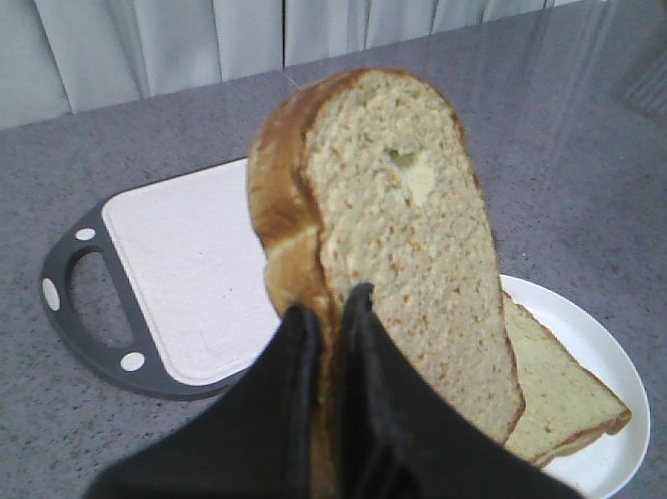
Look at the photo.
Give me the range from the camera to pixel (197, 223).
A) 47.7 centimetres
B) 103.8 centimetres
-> A) 47.7 centimetres
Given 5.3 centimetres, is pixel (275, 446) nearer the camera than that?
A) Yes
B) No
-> B) No
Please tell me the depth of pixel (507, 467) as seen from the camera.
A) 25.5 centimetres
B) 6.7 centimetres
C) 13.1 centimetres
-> B) 6.7 centimetres
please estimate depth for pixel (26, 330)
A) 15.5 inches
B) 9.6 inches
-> A) 15.5 inches
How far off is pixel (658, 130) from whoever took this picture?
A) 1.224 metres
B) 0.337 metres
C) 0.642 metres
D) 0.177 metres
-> C) 0.642 metres
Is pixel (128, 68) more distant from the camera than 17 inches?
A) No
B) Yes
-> B) Yes
